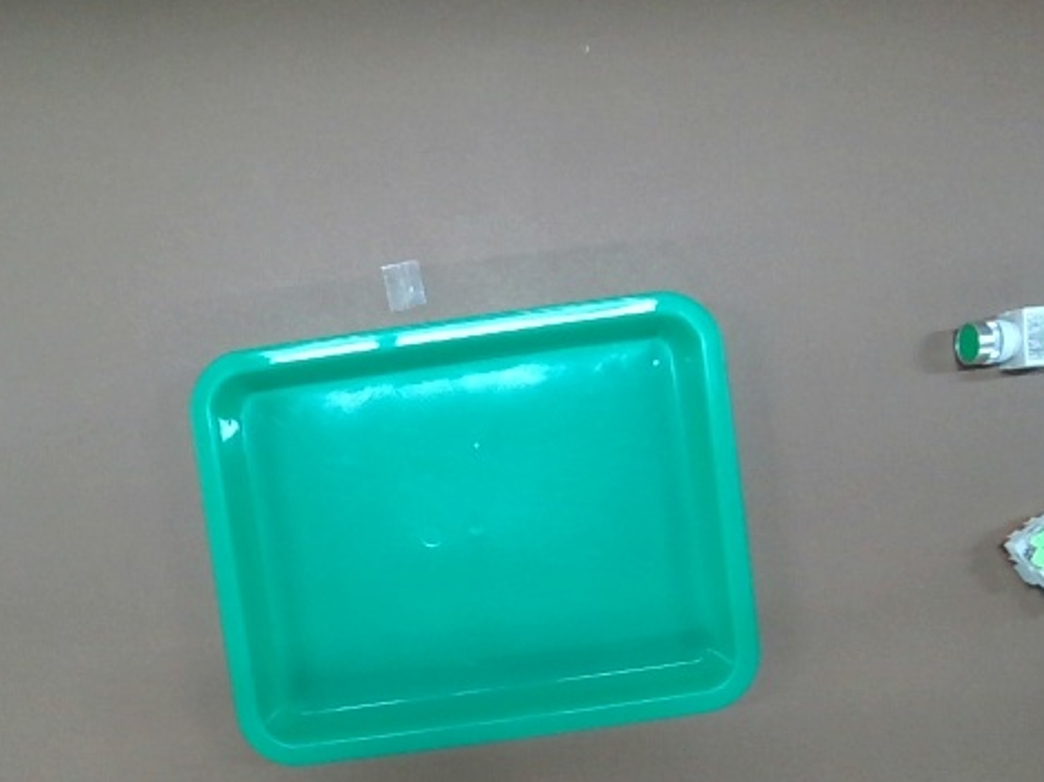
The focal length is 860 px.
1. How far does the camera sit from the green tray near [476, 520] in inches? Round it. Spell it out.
twenty-three inches
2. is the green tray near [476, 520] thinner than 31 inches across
yep
